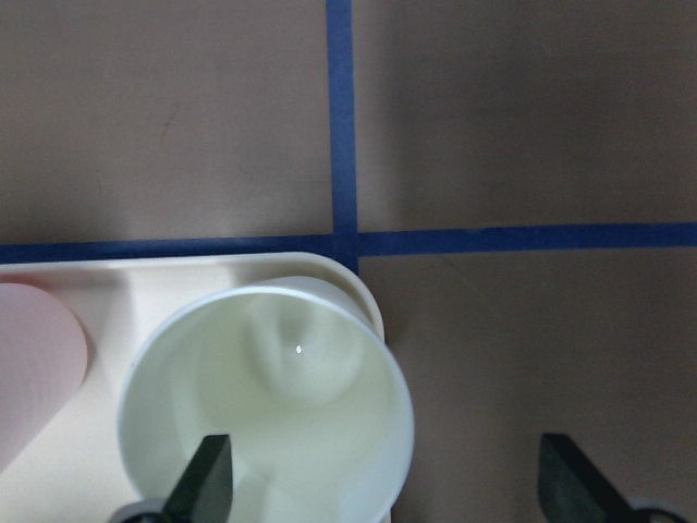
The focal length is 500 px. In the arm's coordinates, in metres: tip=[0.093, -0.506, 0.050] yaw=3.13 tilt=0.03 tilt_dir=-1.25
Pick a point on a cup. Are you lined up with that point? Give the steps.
Cup: at (277, 364)
Where the gripper would land: (390, 444)
Offset right in the picture ≈ -0.044 m
Offset up in the picture ≈ 0.012 m
Picture right, in the arm's axes = (cos(yaw), sin(yaw)) = (cos(3.13), sin(3.13)) = (-1.000, 0.012)
Picture up, in the arm's axes = (-sin(yaw), cos(yaw)) = (-0.012, -1.000)
Move = offset right · picture right + offset up · picture up = -0.044 · (-1.000, 0.012) + 0.012 · (-0.012, -1.000) = (0.044, -0.013) m
New position = tip + move = (0.093, -0.506) + (0.044, -0.013) = (0.137, -0.519) m
Length of the move = √(0.044² + (-0.013)²) = 0.046 m
Lined up (within 0.02 m)? 0.046 ≥ 0.02, so no
